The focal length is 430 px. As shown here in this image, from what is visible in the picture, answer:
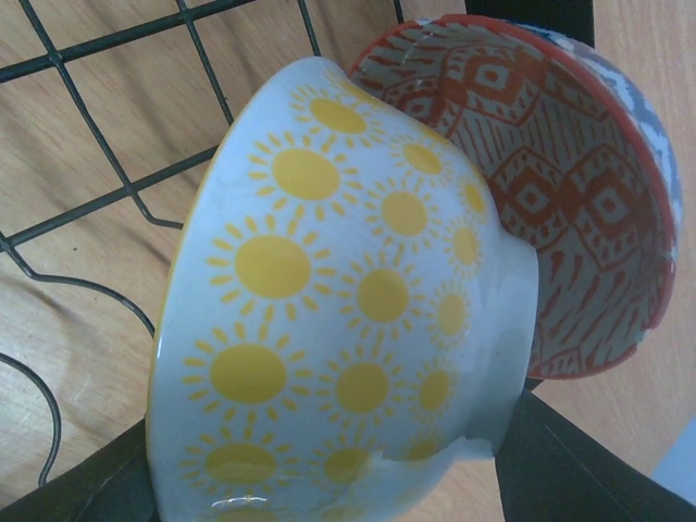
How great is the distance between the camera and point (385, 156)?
8.3cm

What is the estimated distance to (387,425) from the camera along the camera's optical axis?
79mm

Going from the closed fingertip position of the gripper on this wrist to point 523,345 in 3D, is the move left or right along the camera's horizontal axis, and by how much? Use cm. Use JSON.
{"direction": "right", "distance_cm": 3.8}

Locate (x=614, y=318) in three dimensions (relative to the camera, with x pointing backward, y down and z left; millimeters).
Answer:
(-119, 17, -76)

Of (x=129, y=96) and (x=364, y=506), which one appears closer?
(x=364, y=506)

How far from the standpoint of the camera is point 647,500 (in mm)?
64

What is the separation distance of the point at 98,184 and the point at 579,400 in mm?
362

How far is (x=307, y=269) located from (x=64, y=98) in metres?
0.110

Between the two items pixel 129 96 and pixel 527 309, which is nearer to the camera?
pixel 527 309

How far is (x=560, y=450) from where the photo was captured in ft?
0.256

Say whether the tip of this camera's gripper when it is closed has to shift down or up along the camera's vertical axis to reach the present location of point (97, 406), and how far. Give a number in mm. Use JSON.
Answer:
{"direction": "down", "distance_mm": 22}

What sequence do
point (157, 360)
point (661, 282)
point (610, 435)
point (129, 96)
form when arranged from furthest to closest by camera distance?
point (610, 435), point (129, 96), point (661, 282), point (157, 360)

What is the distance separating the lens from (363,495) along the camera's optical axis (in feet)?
0.266

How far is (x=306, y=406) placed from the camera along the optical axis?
74mm

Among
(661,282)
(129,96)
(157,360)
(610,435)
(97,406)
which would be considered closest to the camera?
(157,360)

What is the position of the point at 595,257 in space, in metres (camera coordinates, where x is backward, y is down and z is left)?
(-0.143, 0.000, -0.084)

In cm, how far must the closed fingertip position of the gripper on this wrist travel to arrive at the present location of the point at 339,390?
2.2

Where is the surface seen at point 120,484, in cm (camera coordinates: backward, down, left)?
(-6.8, 3.7, 3.6)

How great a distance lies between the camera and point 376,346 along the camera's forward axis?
0.077 metres

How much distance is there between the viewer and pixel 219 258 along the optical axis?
2.72 inches

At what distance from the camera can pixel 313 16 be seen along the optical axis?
157mm

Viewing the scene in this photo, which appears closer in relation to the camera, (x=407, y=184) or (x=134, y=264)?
(x=407, y=184)

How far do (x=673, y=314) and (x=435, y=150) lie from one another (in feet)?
1.328

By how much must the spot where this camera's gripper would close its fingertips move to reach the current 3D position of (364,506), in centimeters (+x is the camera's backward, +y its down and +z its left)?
(1.3, 1.4, -0.3)

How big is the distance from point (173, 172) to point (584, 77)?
11.0 cm

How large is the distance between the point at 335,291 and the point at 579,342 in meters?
0.095

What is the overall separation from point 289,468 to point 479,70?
0.130 m
